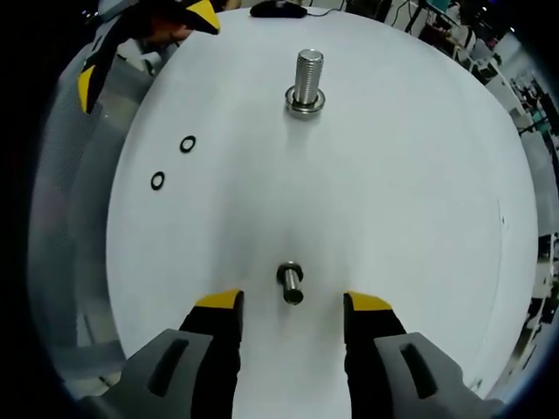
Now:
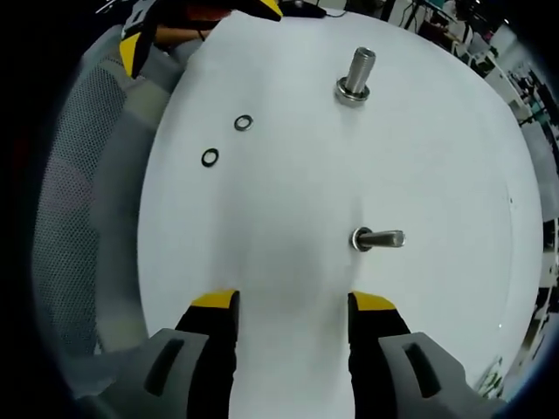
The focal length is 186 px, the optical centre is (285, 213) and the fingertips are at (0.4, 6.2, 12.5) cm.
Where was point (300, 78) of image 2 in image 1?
[253, 90]
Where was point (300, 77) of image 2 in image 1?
[254, 88]
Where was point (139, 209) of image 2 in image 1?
[108, 224]
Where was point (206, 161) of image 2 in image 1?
[154, 184]
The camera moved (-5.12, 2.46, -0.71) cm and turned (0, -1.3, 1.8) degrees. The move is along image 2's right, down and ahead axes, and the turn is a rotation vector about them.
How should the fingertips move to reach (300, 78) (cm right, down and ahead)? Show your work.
Match in image 1: (253, 90)
Lens distortion: too large to triangulate
Estimated depth ~ 17.1 cm
Right of the camera ~ 1.8 cm
Down from the camera ~ -15.4 cm
Offset = (right, down, depth) - fingertips = (1.8, -15.4, 17.1) - (0.4, 6.2, 12.5) = (1.4, -21.6, 4.6) cm
If I closed now, would that point be between the fingertips? no
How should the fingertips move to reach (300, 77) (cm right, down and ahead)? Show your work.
Match in image 1: (254, 88)
Lens distortion: too large to triangulate
Estimated depth ~ 17.2 cm
Right of the camera ~ 1.8 cm
Down from the camera ~ -15.8 cm
Offset = (right, down, depth) - fingertips = (1.8, -15.8, 17.2) - (0.4, 6.2, 12.5) = (1.4, -22.0, 4.7) cm
If I closed now, would that point be between the fingertips? no
